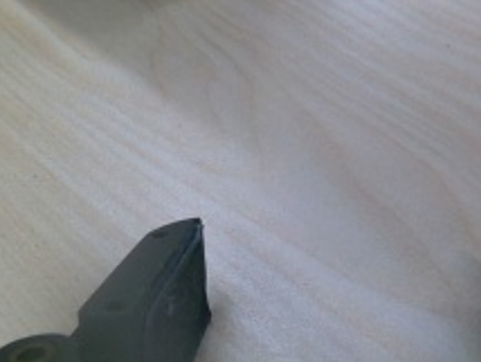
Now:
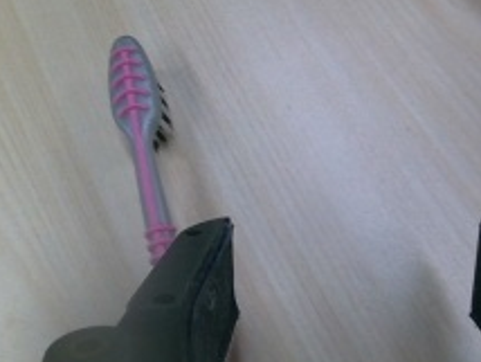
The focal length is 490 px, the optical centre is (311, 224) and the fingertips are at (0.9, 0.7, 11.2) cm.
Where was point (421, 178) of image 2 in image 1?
[50, 220]
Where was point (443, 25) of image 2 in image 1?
[74, 76]
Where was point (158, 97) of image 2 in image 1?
out of view
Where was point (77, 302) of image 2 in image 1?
out of view
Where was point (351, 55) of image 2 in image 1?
out of view
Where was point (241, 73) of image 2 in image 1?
out of view
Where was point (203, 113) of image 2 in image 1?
out of view
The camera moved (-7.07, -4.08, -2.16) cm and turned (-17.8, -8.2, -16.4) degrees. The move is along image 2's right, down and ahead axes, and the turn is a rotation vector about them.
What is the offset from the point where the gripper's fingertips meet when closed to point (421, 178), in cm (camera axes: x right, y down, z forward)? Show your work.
Same point in image 1: (50, 220)
Lens distortion: small
Corrected for the turn = (50, 220) rotated by (17.8, 8.2, 16.4) degrees = (152, 3)
Disparity in x = 152 - 421 = -269 px
Pixels from centre = 152 - 311 = -159 px
Depth = (focal length * move right - pixels from centre * move ahead) / disparity = (490 * (-7.07) - (-159) * (-2.16)) / (-269) = (-3464.3 - 343.44) / (-269) = -3807.74 / (-269) = 14.2 cm
Right of the camera = (x - centre x) * depth / focal length = (421 - 311) * 14.2 / 490 = 3.2 cm
Down from the camera = (y - centre y) * depth / focal length = (178 - 224) * 14.2 / 490 = -1.3 cm
Offset = (right, down, depth) - fingertips = (3.2, -1.3, 14.2) - (0.9, 0.7, 11.2) = (2.3, -2.0, 3.0) cm
Between the fingers? no
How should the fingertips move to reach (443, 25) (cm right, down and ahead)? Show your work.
Same point in image 1: (74, 76)
Lens distortion: small
Corrected for the turn = (74, 76) rotated by (17.8, 8.2, 16.4) degrees = (201, -161)
Disparity in x = 201 - 443 = -242 px
Pixels from centre = 201 - 311 = -110 px
Depth = (focal length * move right - pixels from centre * move ahead) / disparity = (490 * (-7.07) - (-110) * (-2.16)) / (-242) = (-3464.3 - 237.6) / (-242) = -3701.9 / (-242) = 15.3 cm
Right of the camera = (x - centre x) * depth / focal length = (443 - 311) * 15.3 / 490 = 4.1 cm
Down from the camera = (y - centre y) * depth / focal length = (25 - 224) * 15.3 / 490 = -6.2 cm
Offset = (right, down, depth) - fingertips = (4.1, -6.2, 15.3) - (0.9, 0.7, 11.2) = (3.2, -6.9, 4.1) cm
Between the fingers? no
